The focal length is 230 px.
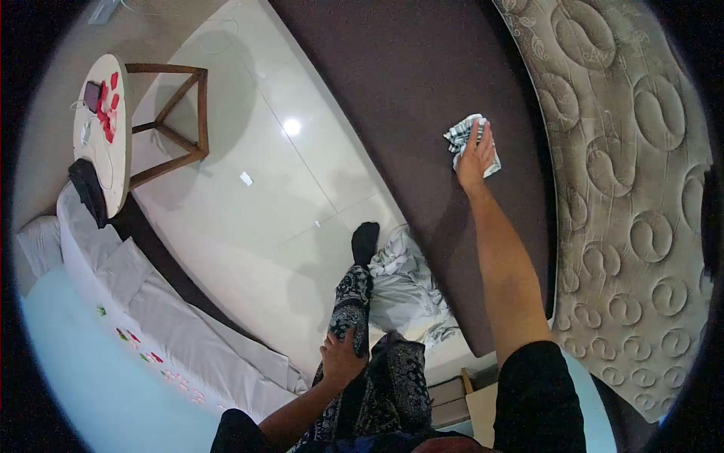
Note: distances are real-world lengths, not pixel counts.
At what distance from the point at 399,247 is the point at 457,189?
0.388 meters

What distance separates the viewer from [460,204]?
55.9 centimetres

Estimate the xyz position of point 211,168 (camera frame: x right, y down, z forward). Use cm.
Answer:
(-65.2, -23.4, 79.2)

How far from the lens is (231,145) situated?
76.7cm

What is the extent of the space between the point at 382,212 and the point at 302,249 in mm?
384

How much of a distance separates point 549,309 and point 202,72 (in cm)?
184.8

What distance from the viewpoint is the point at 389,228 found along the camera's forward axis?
0.933 metres

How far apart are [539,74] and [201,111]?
1.115 m

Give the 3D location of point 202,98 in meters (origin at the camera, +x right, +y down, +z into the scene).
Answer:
(-0.657, -0.502, 0.650)

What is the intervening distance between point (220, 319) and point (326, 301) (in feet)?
2.338

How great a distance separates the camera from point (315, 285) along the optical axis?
1.078m

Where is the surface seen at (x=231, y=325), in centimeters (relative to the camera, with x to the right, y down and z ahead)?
(-85.7, 64.0, 118.2)

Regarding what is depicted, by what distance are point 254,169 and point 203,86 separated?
1.447 feet

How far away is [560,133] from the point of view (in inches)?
14.74

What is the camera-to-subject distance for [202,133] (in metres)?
0.711

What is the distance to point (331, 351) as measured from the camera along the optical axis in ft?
1.622

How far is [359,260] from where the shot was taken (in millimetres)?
984

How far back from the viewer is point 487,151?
483 millimetres
